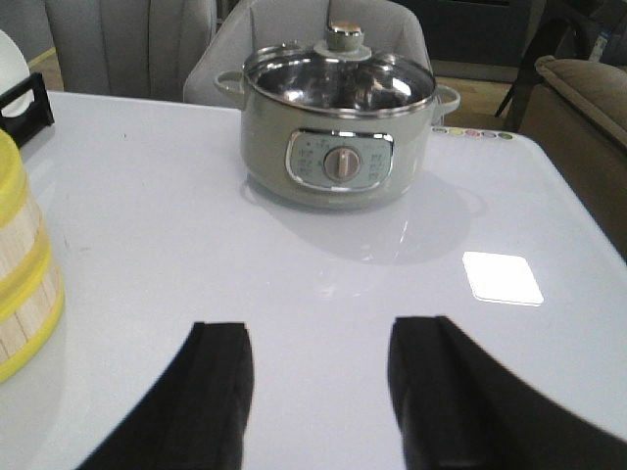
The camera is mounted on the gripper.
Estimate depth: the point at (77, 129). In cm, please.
71.8 centimeters.

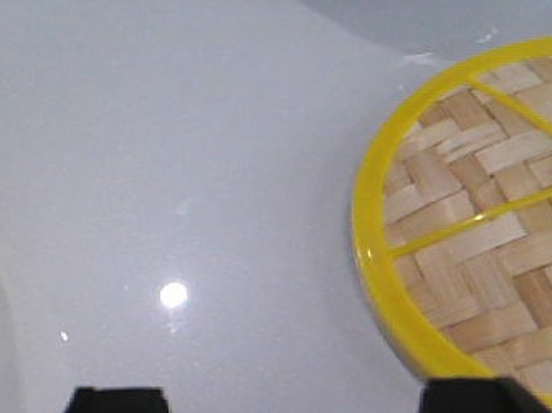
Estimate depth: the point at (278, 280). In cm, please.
39.5 centimeters.

